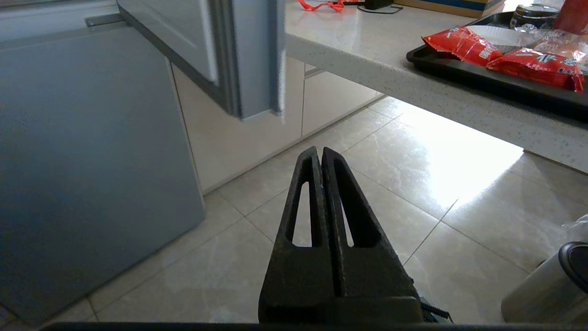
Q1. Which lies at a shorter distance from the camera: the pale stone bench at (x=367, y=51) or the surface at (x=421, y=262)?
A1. the pale stone bench at (x=367, y=51)

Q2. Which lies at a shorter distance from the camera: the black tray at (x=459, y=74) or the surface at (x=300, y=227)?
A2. the black tray at (x=459, y=74)

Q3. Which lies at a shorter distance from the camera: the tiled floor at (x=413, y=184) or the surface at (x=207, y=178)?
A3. the surface at (x=207, y=178)

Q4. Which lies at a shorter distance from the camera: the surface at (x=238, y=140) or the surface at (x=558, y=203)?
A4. the surface at (x=238, y=140)

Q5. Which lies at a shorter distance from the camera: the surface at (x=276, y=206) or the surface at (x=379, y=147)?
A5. the surface at (x=276, y=206)

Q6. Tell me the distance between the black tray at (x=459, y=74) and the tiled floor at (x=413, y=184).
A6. 1.172m

